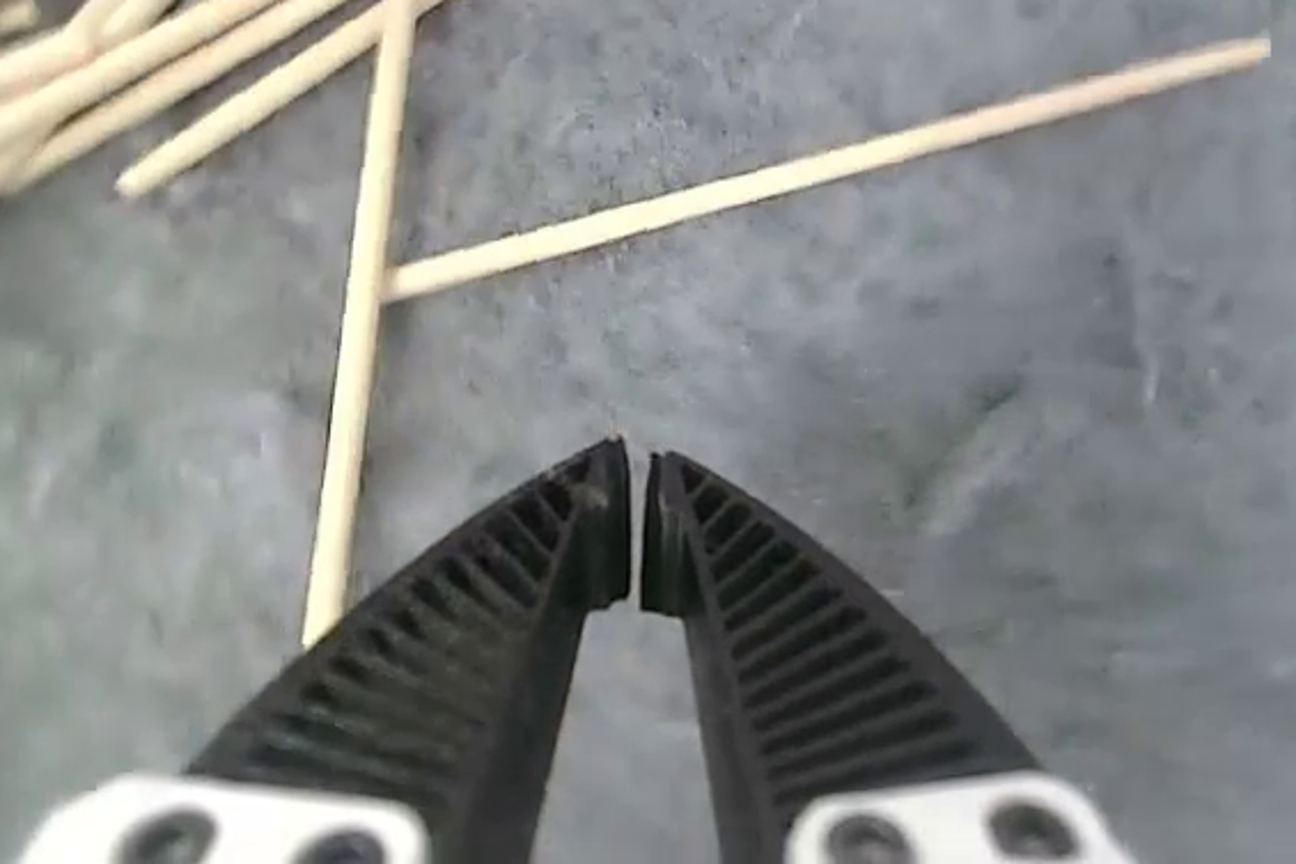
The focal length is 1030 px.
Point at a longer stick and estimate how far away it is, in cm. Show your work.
Location: (645, 216)
Edge pixels: (388, 287), (1268, 45)
Span in pixels = sqrt((1268 - 388)^2 + (287 - 45)^2) = 913 px
Actual span ≈ 19.5 cm
Depth = focal length * actual span / span in pixels = 1030 * 19.5 / 913 = 22.0 cm
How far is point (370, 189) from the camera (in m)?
0.19
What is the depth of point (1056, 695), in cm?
19.0
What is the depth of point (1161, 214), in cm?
21.6
